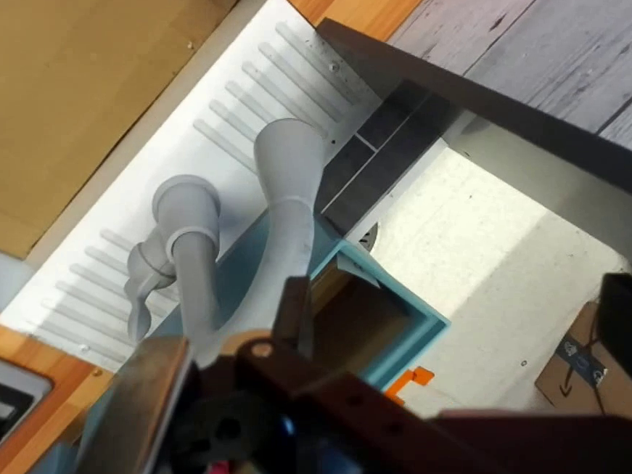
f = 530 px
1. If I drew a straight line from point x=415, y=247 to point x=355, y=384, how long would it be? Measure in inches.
38.7
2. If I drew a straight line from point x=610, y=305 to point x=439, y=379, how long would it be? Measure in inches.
46.4
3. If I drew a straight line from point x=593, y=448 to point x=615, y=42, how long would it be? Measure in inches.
8.0
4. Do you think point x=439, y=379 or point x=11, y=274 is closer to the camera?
point x=11, y=274
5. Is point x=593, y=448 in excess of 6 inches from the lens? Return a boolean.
false
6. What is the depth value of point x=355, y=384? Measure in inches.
3.7
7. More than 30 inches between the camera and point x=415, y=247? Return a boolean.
true
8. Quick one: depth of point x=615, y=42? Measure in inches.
8.8
